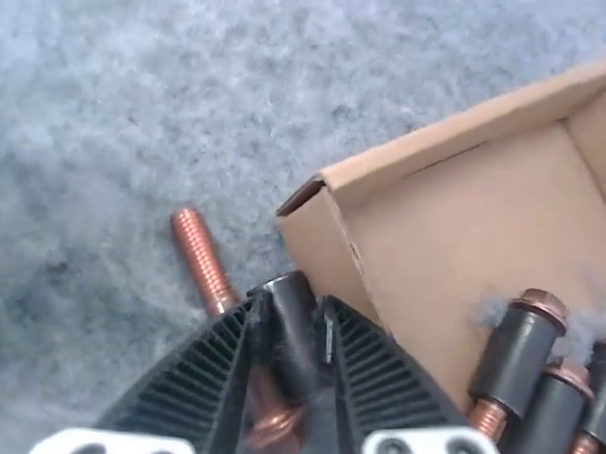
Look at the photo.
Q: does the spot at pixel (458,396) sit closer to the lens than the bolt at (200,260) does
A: Nope.
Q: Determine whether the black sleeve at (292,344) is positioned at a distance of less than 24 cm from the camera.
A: Yep.
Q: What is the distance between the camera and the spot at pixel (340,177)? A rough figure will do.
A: ~11 cm.
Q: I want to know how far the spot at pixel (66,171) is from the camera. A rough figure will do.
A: ~13 cm.
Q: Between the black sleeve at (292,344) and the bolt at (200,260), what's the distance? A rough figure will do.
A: ~4 cm.
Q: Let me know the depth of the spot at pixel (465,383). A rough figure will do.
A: ~15 cm.
